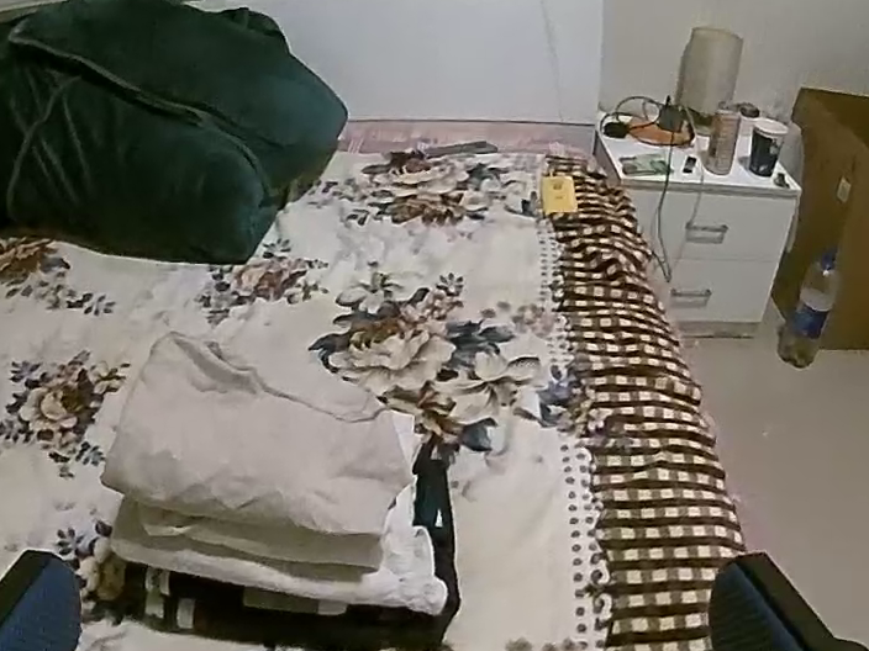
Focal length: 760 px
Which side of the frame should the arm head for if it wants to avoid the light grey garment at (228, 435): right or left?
Right

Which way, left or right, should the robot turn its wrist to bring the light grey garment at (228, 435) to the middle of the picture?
Left

